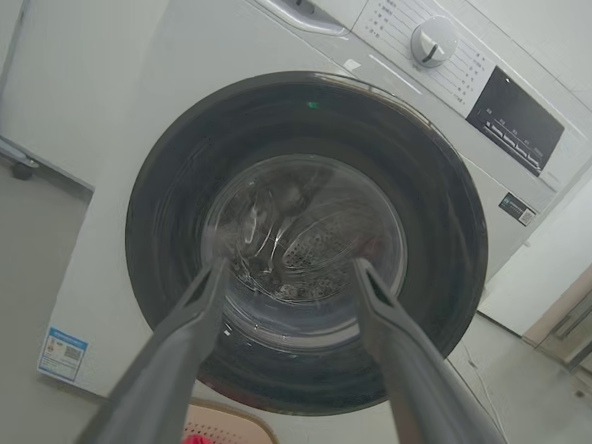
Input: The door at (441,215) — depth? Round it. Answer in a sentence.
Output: The door at (441,215) has a depth from the camera of 38 cm.
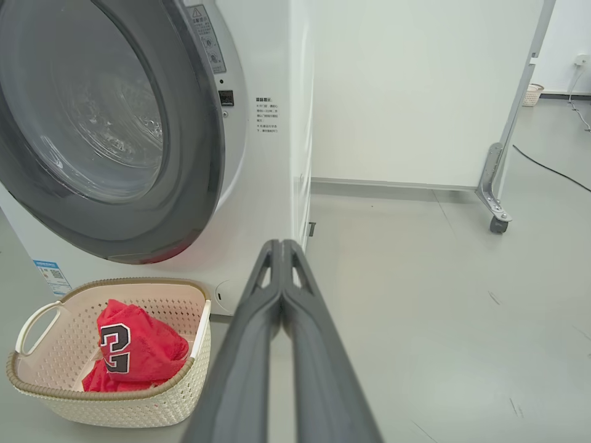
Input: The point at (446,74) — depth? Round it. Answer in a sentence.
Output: The point at (446,74) has a depth from the camera of 89 cm.
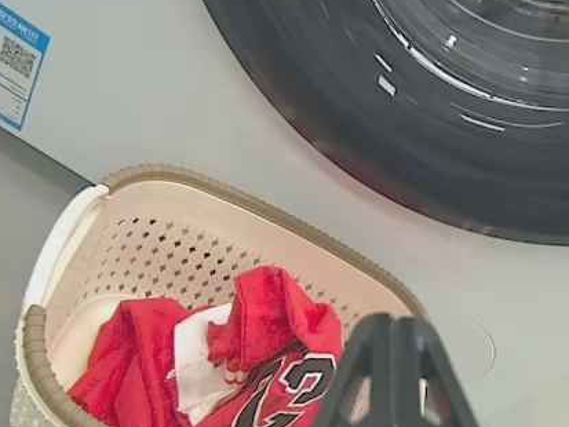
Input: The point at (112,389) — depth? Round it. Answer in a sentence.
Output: The point at (112,389) has a depth from the camera of 48 cm.
